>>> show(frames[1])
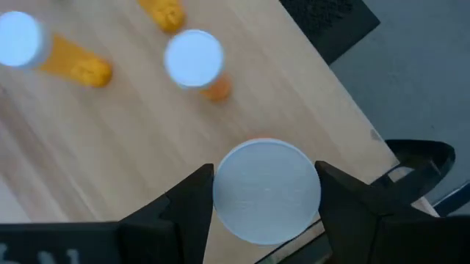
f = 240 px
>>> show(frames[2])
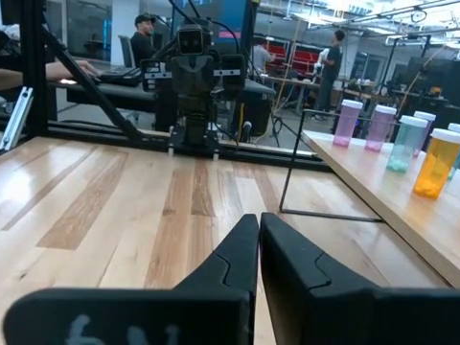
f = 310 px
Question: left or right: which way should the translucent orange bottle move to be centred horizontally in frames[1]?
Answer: Right

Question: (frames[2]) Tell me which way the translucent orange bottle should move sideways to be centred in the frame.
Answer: Left

